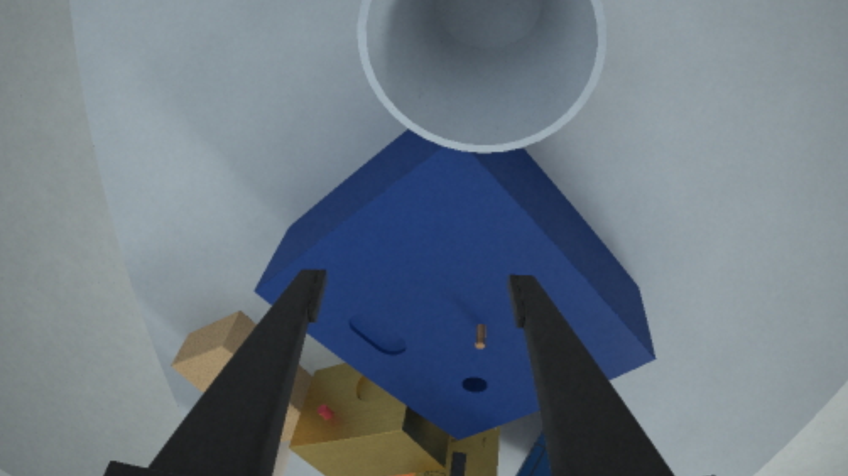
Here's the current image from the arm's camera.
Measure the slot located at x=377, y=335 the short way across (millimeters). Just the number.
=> 19
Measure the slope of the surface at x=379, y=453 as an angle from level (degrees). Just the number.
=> 0
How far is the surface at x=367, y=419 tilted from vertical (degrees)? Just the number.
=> 0
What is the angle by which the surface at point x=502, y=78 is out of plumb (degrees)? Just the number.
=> 9
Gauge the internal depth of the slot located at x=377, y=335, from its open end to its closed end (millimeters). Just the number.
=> 3
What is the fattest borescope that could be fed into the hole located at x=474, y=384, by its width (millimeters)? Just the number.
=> 16
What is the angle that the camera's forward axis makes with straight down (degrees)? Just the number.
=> 39
